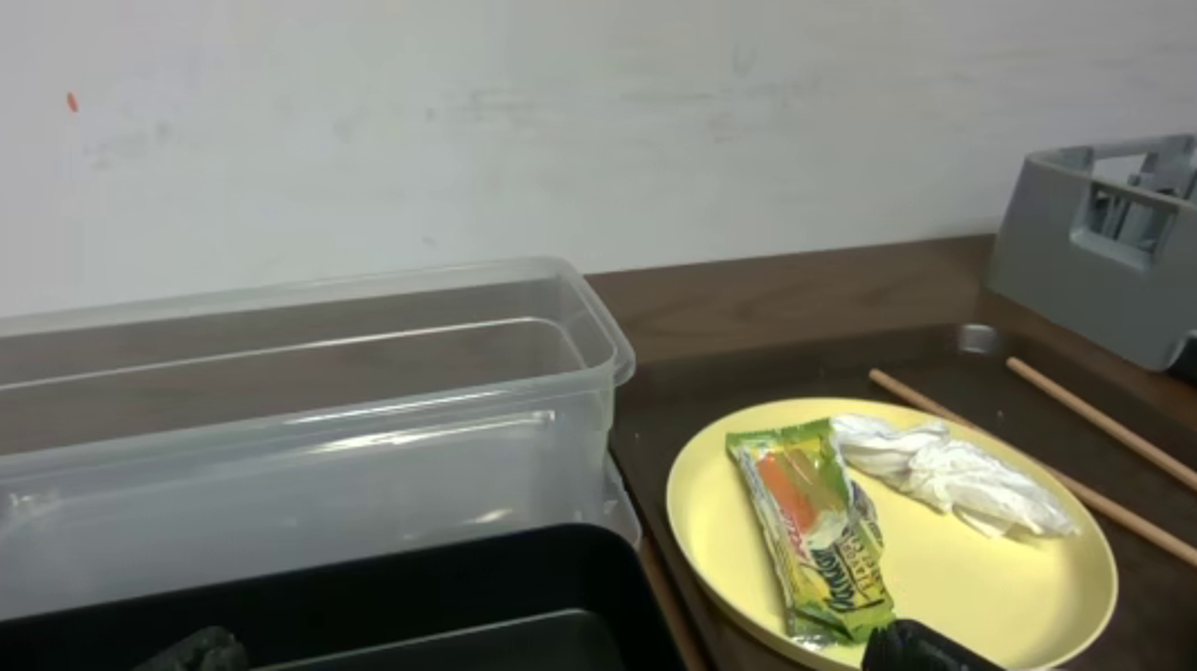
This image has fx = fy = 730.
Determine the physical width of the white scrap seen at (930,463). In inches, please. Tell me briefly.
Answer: The white scrap seen at (930,463) is roughly 1.3 inches across.
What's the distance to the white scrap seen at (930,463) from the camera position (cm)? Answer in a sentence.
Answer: The z-distance from the camera to the white scrap seen at (930,463) is 34.0 centimetres.
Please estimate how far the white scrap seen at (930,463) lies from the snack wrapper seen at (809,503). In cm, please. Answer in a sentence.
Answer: The direct distance between the white scrap seen at (930,463) and the snack wrapper seen at (809,503) works out to 5.9 centimetres.
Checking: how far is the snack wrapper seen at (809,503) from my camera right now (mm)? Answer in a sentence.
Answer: The distance between the lens and the snack wrapper seen at (809,503) is 348 millimetres.
